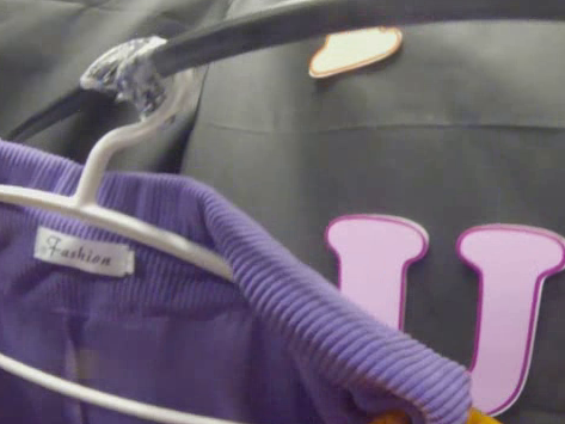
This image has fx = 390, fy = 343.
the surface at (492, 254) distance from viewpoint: 35 centimetres
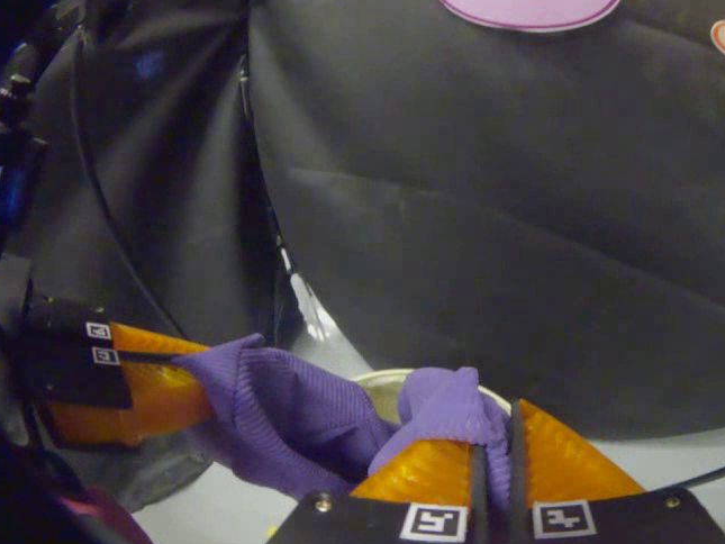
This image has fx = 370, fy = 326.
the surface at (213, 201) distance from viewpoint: 70 centimetres
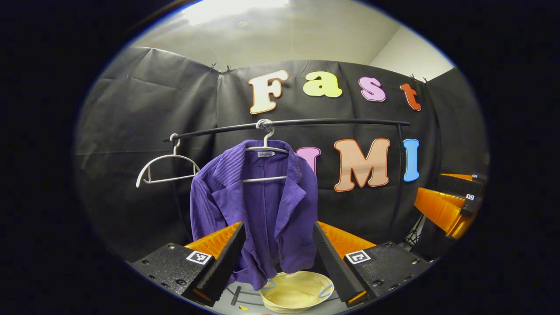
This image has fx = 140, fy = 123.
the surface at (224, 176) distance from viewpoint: 29 centimetres
